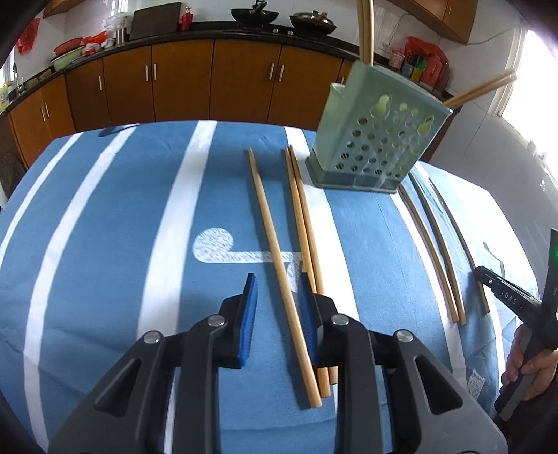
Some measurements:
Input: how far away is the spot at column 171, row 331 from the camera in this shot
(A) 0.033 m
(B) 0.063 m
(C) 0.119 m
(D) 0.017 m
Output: C
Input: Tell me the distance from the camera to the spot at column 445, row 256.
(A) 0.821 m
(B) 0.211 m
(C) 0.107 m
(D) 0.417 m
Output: B
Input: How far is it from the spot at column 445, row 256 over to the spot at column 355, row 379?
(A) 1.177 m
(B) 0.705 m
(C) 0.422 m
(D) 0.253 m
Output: D
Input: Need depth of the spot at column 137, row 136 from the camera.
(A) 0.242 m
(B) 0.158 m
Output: A
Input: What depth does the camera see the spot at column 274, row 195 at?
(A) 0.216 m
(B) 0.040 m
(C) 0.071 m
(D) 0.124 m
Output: A
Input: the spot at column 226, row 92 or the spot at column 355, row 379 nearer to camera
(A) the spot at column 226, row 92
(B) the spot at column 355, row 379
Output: B
